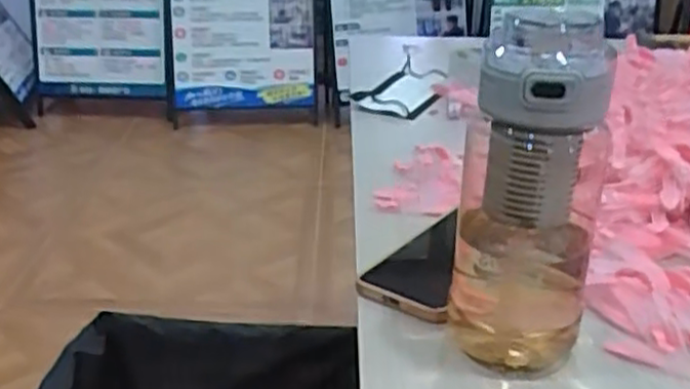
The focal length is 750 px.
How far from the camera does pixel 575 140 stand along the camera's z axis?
16.14 inches

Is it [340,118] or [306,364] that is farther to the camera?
[340,118]

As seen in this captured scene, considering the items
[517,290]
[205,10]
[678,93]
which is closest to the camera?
[517,290]

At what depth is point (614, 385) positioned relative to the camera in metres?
0.457

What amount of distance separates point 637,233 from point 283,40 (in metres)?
2.261

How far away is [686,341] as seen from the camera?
1.587ft

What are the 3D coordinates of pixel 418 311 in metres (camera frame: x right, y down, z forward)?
(0.051, 0.081, 0.518)

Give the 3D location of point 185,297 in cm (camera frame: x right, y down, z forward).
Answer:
(-39.0, 25.0, 179.8)

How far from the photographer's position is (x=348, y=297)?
1.807m

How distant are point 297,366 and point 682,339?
0.695 m

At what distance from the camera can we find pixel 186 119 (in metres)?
2.756

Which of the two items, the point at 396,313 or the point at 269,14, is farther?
the point at 269,14

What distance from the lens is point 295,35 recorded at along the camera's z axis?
8.964 feet

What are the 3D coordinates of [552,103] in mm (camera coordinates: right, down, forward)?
(105, -46, 389)

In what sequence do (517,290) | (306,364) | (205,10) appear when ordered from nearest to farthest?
(517,290)
(306,364)
(205,10)

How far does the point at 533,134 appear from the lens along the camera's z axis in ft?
1.335

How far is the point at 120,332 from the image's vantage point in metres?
1.053

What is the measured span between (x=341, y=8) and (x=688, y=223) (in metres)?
2.311

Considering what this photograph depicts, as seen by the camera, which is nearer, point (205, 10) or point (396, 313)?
point (396, 313)

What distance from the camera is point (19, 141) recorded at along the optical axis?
2607mm

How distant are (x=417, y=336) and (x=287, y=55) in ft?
7.712

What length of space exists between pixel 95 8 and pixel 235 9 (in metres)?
0.499

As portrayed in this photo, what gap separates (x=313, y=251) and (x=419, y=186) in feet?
4.391
